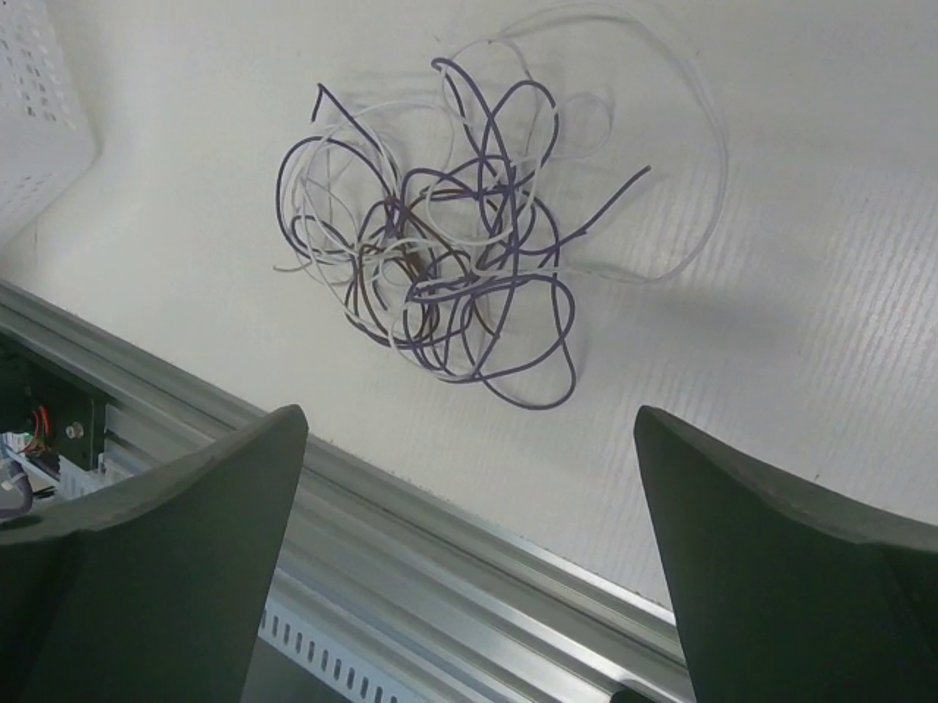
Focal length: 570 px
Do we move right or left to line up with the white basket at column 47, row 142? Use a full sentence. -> To bring the tool in line with the white basket at column 47, row 142, nudge it left.
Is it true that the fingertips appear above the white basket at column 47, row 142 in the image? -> No.
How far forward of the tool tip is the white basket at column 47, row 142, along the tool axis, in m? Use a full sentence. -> The forward offset of the white basket at column 47, row 142 from the gripper's fingertips along the approach axis is 0.24 meters.
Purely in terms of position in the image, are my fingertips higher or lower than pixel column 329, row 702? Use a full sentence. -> In the image, the fingertips appear higher than pixel column 329, row 702.
